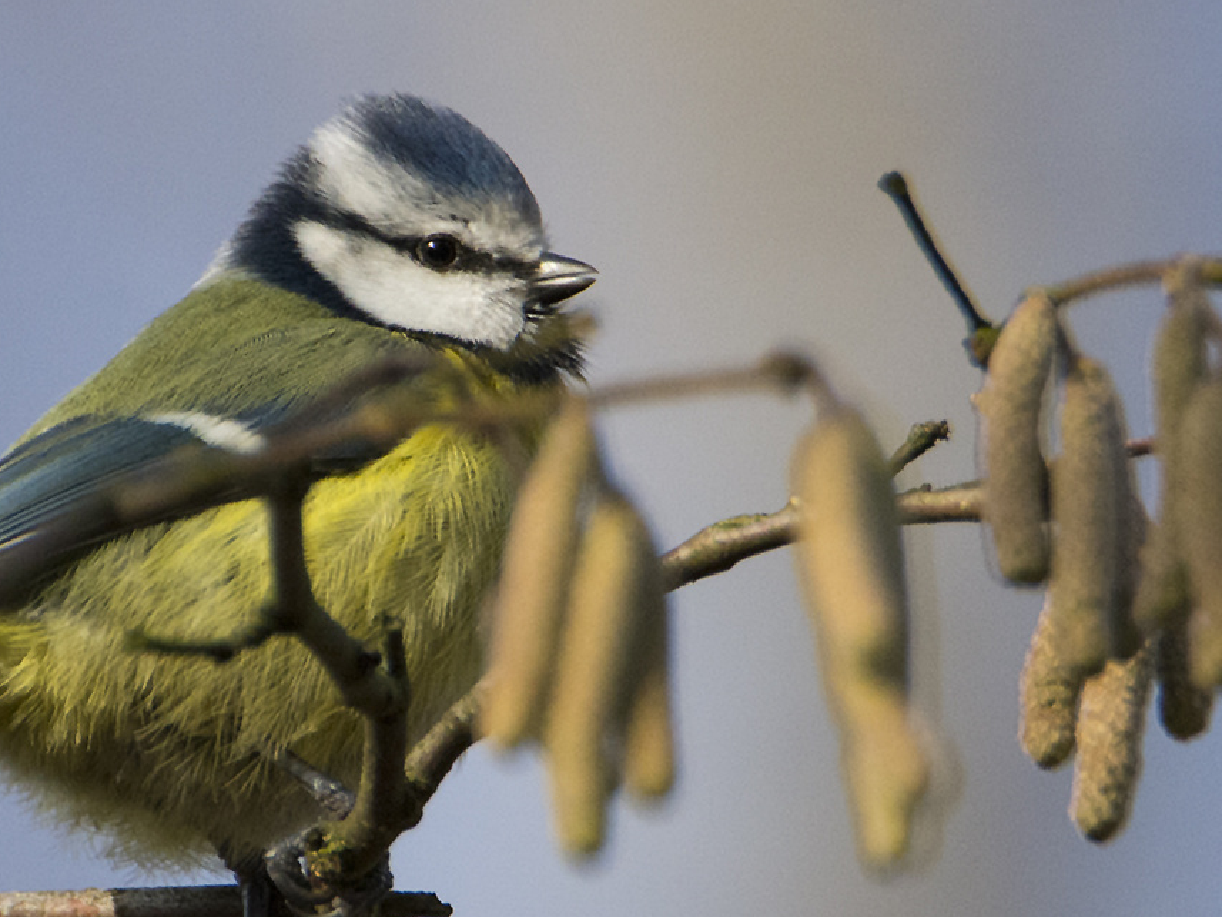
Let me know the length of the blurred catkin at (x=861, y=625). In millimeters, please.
41 mm

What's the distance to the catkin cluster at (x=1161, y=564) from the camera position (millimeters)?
309 mm

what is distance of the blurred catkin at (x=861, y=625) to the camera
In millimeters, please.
281 mm

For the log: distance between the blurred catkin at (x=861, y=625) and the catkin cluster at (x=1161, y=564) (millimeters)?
44 mm

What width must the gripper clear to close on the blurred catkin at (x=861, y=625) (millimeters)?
8 mm

